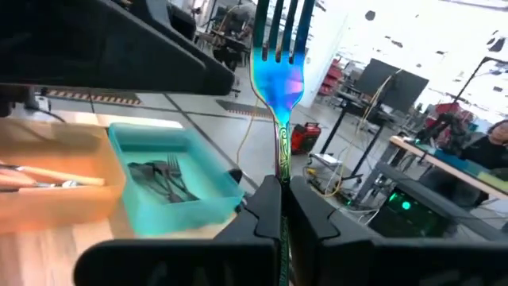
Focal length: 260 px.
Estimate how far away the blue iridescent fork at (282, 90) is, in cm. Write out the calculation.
Actual size ≈ 2.2 cm
Opposite edges: (252, 87), (302, 93)
Size in pixels = √((302 - 252)² + (93 - 87)²) = 50 px
Depth = focal length × actual size / size in pixels = 260 × 2.2 / 50 = 11.4 cm
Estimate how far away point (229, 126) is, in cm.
362.4
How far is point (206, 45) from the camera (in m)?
4.875
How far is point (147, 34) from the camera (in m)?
0.090
